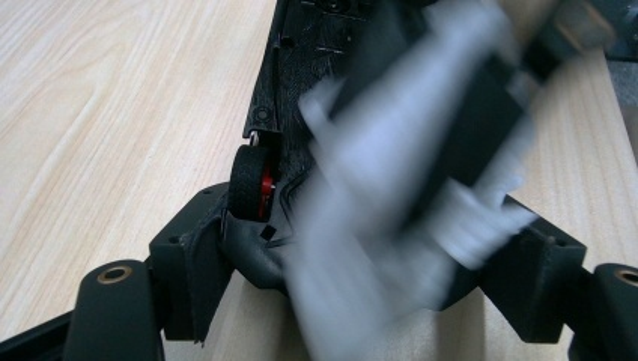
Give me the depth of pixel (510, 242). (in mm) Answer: About 65 millimeters
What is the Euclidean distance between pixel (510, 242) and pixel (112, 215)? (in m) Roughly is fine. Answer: About 0.13 meters
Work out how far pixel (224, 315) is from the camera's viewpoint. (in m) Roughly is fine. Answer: About 0.10 meters
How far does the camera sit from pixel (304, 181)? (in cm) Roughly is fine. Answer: About 8 centimeters
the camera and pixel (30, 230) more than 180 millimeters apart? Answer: Nope
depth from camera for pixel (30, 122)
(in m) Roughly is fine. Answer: About 0.15 meters
